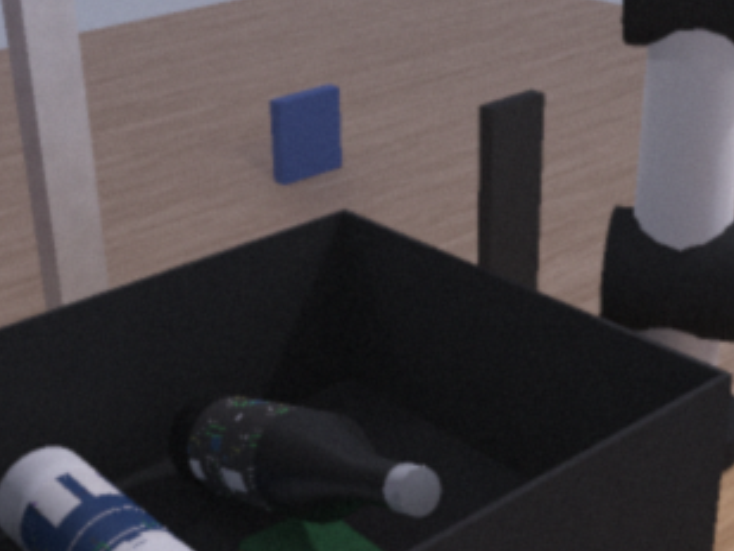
What's the depth of the surface at (x=443, y=497) in this frame? Measure in cm. Answer: 101.8 cm.
Hey, which is nearer the camera, the surface at (x=298, y=447) or the surface at (x=454, y=459)? Answer: The surface at (x=298, y=447).
What's the spatial distance between the surface at (x=659, y=374) and the surface at (x=578, y=478)? Measure in cm. Answer: 15.8 cm.
Which one's nearer, the surface at (x=298, y=388) or the surface at (x=673, y=357)? Answer: The surface at (x=673, y=357).
Which one is closer to the lens, the surface at (x=578, y=478) or the surface at (x=659, y=374), in this image? Answer: The surface at (x=578, y=478).
How far is the surface at (x=443, y=497) located from the surface at (x=298, y=388)? Measure in cm. Answer: 19.6 cm.
